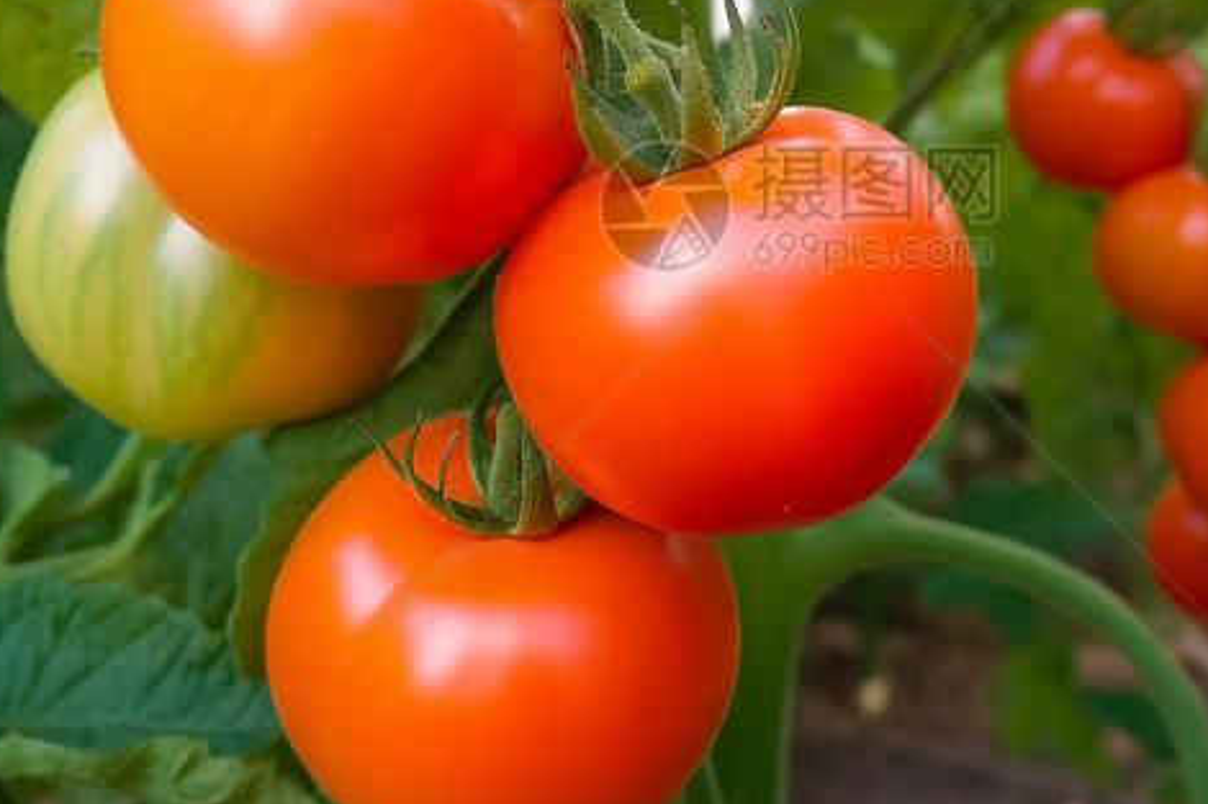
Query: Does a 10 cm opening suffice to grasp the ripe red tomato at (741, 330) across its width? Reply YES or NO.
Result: YES
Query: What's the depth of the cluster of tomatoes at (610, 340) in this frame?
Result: Roughly 24.0 cm
